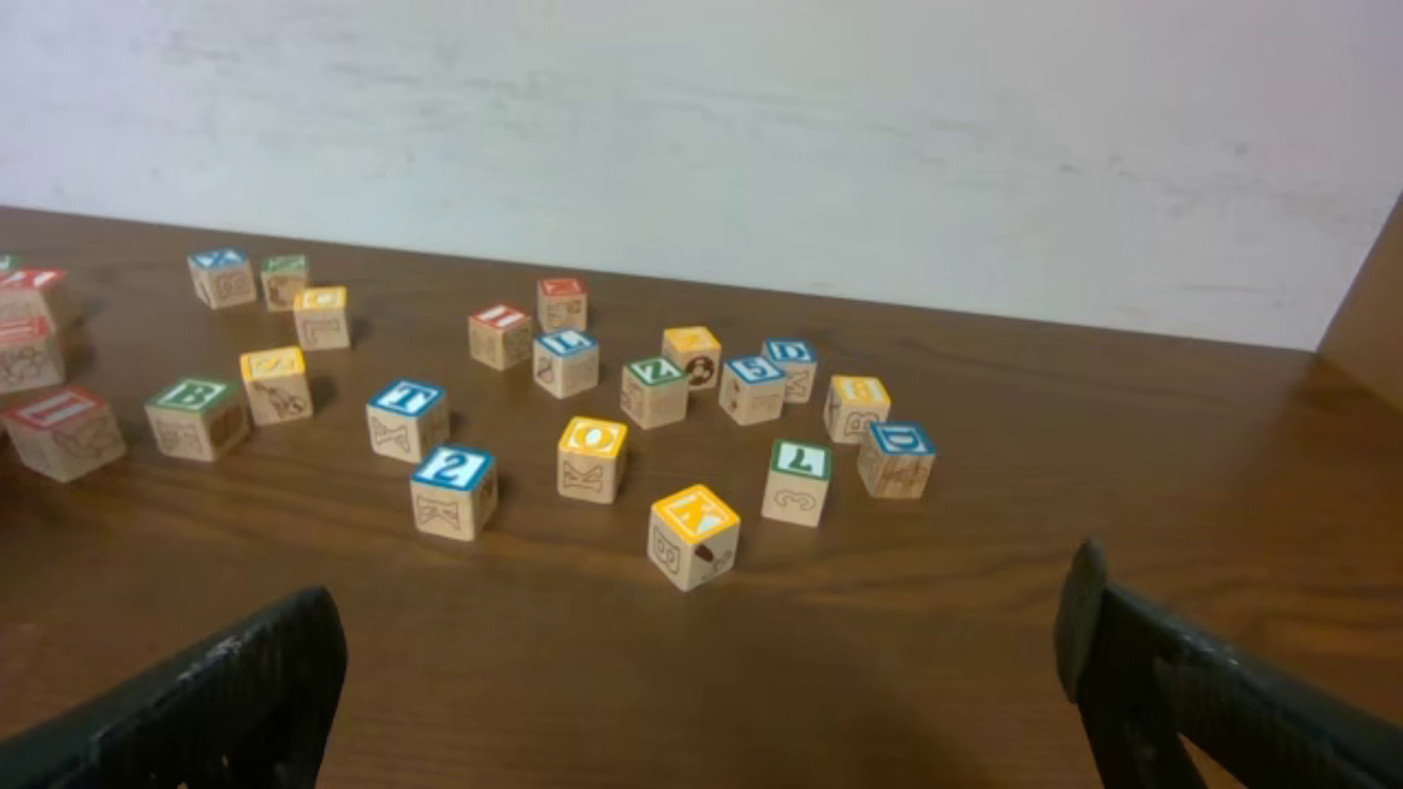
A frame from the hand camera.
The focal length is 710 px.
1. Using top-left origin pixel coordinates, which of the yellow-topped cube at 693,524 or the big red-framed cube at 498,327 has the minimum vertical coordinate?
the big red-framed cube
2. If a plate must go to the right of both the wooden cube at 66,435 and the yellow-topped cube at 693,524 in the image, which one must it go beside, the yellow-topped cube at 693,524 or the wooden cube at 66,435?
the yellow-topped cube
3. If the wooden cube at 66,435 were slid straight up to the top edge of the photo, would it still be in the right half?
no
